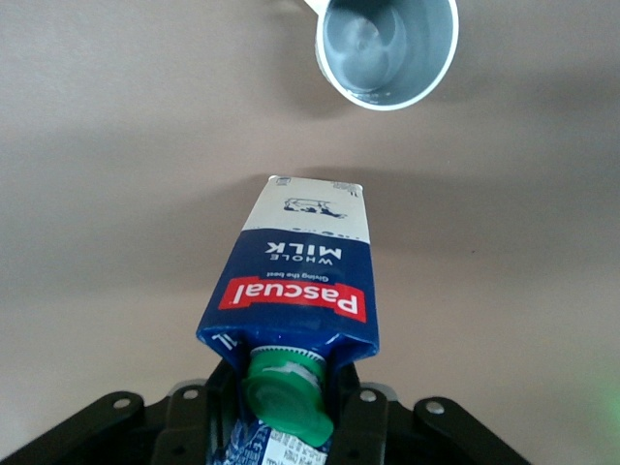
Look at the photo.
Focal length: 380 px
Prompt: Range to the milk at 301,291 (centimeters)?
Response: About 14.6 cm.

Prompt: How far is point 541,335 away from the green cap at 287,392 (centimeters)?
Response: approx 41.5 cm

Prompt: Say the depth of point 541,335. Give it in centimeters.
Response: Somewhere near 43.1 cm.

Prompt: camera to the green cap at 287,392 distance pls
Give it in centimeters.
Response: Close to 12.4 cm.

Prompt: How far does point 227,103 lie from the point of view of this shot (centimeters)?
Response: I'd estimate 31.8 cm.

Prompt: Estimate how far from the lens point 379,196 is. Give it in centimeters.
Response: Point 379,196 sits about 35.6 cm away.

